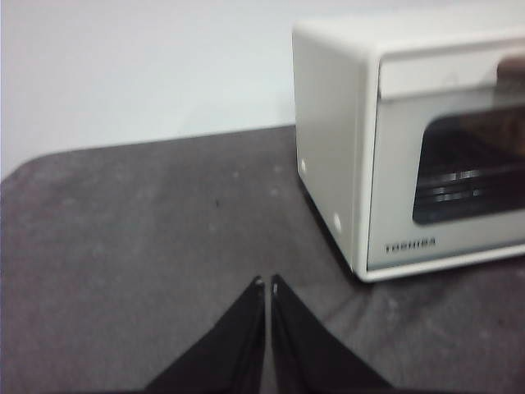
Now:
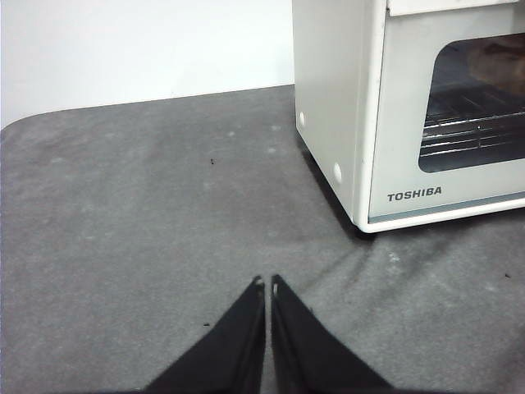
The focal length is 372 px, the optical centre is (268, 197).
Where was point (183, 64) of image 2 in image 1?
[189, 106]
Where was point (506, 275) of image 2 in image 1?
[499, 322]
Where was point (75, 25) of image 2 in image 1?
[87, 71]
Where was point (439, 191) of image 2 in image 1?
[433, 242]
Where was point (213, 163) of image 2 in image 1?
[218, 205]
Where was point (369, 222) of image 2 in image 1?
[368, 271]
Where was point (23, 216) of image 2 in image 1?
[36, 259]
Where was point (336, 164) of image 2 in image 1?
[336, 215]
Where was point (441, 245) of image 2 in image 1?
[437, 292]
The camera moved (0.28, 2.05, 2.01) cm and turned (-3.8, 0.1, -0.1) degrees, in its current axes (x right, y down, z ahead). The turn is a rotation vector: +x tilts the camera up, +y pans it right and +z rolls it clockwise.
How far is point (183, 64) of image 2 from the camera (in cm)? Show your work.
Match in image 1: (189, 106)
Lens distortion: small
With the camera's turn undone = (189, 106) rotated by (3.8, -0.1, 0.1) degrees = (187, 79)
Parallax in y = 79 - 64 = 15 px
Pixels from centre = 79 - 197 = -118 px
Depth = (focal length · move down - pixels from centre · move ahead) / parallax = (372 · 2.05 - (-118) · 2.01) / 15 = (762.6 - (-237.18)) / 15 = 999.78 / 15 = 66.7 cm
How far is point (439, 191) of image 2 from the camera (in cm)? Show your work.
Match in image 1: (433, 242)
Lens distortion: small
With the camera's turn undone = (433, 242) rotated by (3.8, -0.1, 0.1) degrees = (431, 217)
Parallax in y = 217 - 191 = 26 px
Pixels from centre = 217 - 197 = 20 px
Depth = (focal length · move down - pixels from centre · move ahead) / parallax = (372 · 2.05 - 20 · 2.01) / 26 = (762.6 - 40.2) / 26 = 722.4 / 26 = 27.8 cm
